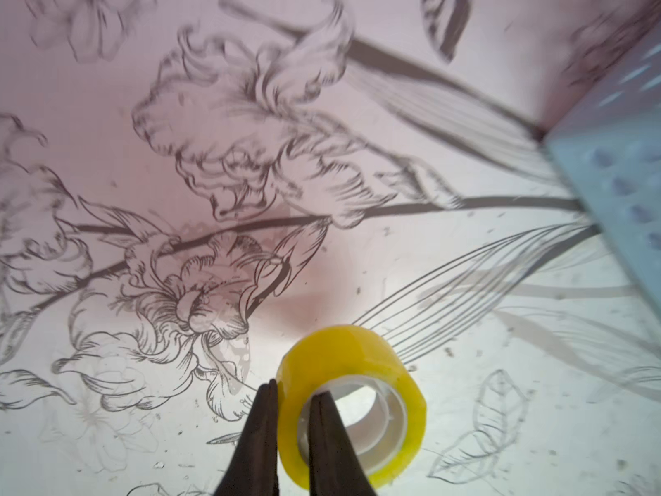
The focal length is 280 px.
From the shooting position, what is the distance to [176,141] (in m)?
0.116

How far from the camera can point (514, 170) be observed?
5.86 inches

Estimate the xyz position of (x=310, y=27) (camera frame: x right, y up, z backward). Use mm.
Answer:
(-10, 93, -123)

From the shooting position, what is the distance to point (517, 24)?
5.60 inches

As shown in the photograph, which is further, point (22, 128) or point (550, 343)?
point (550, 343)

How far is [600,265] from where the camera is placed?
0.163 m

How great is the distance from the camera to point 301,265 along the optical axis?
0.434 feet

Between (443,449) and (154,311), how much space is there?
162mm

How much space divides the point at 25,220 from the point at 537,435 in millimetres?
272

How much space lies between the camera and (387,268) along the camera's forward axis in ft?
0.462

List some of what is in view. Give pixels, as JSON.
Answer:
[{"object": "yellow-tinted transparent tape roll", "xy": [344, 357]}]

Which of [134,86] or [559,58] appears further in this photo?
[559,58]

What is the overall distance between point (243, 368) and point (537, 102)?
187 mm

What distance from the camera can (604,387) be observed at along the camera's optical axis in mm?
171

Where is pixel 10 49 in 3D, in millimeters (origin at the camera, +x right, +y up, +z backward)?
(-135, 79, -99)

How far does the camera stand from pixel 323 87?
127 millimetres

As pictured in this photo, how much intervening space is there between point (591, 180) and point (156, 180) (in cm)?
19.6
